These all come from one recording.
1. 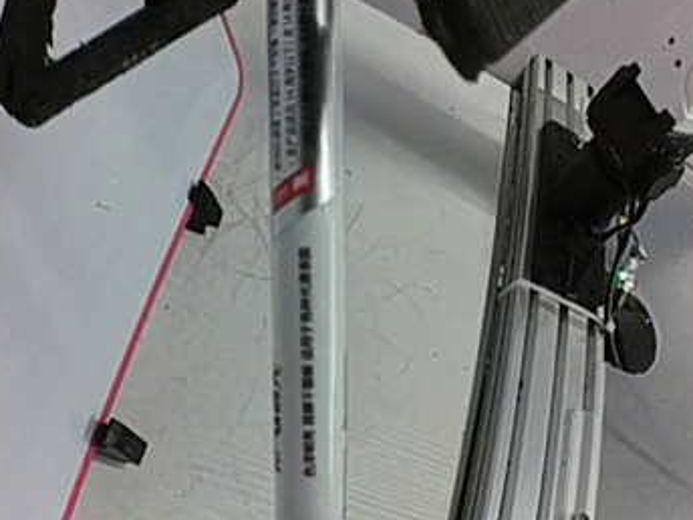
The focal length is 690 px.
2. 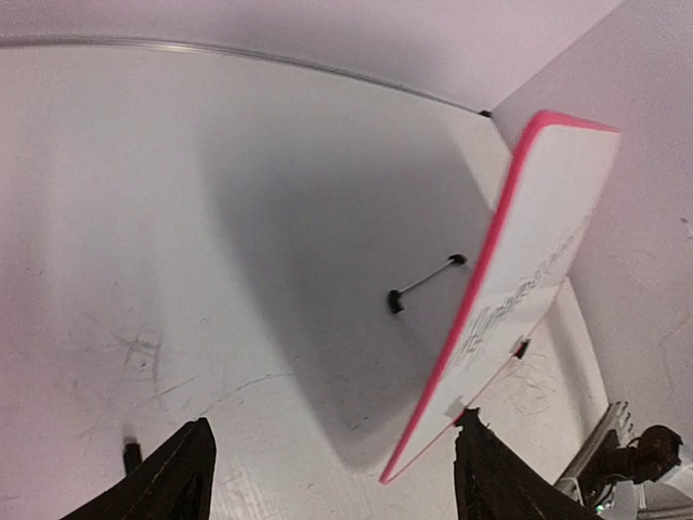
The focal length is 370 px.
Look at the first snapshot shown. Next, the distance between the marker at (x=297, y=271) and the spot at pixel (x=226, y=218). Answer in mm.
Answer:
365 mm
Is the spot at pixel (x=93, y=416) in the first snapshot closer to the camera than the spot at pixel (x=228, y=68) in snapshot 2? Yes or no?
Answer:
Yes
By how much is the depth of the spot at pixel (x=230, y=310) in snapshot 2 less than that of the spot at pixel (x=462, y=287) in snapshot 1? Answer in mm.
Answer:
202 mm
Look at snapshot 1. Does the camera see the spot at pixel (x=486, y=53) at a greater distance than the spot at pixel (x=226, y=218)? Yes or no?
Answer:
No
